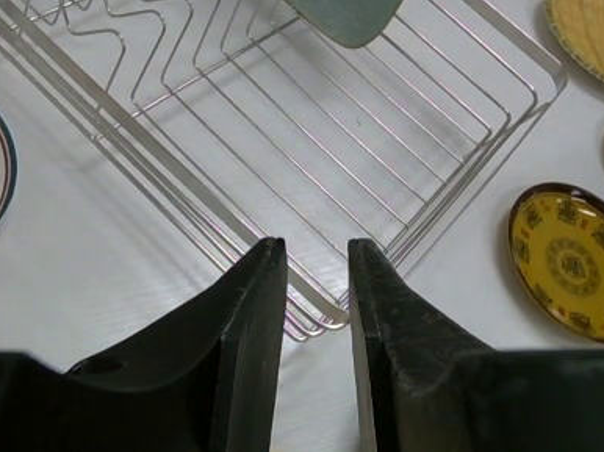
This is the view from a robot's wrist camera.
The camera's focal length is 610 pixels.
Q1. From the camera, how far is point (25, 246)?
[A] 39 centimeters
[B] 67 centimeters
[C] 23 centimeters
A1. [A] 39 centimeters

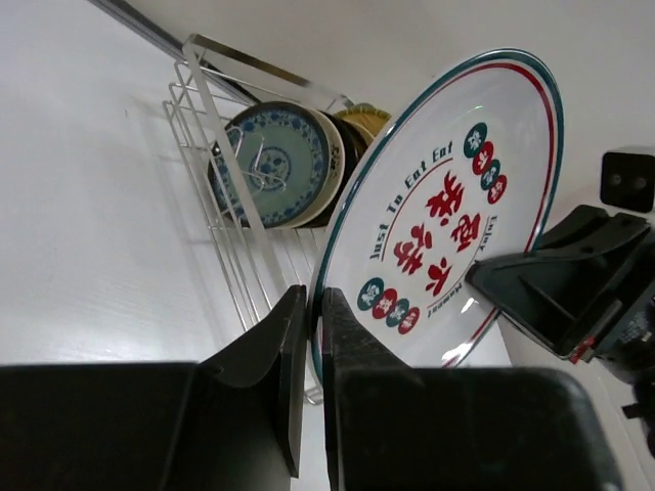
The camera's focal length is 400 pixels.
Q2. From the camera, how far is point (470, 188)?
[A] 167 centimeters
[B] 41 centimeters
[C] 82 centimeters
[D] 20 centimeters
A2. [D] 20 centimeters

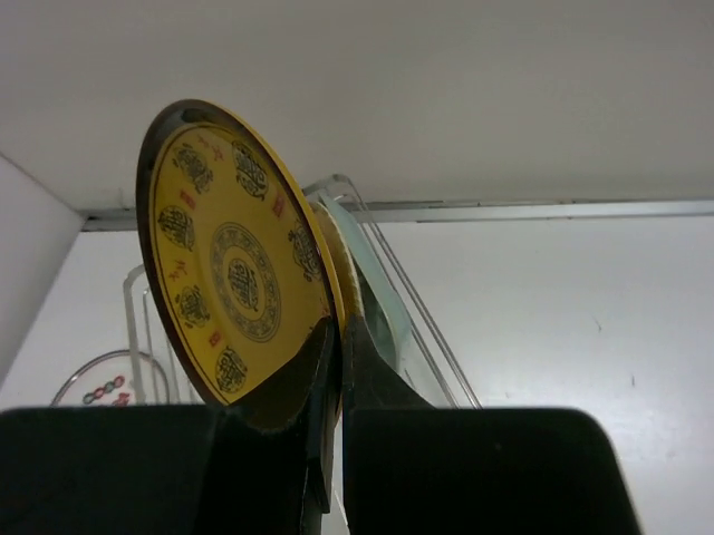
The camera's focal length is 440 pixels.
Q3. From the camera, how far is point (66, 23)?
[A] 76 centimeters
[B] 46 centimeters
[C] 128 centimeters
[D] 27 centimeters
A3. [B] 46 centimeters

